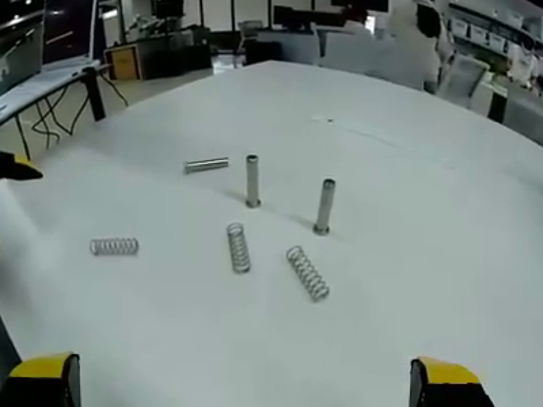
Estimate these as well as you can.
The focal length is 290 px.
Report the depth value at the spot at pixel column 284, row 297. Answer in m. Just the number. 0.223
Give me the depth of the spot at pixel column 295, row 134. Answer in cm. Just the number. 47.8
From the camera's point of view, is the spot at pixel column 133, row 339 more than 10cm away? Yes.
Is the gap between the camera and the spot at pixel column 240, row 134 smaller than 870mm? Yes.
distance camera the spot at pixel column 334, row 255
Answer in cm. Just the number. 26.2
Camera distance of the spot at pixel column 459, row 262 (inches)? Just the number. 10.1
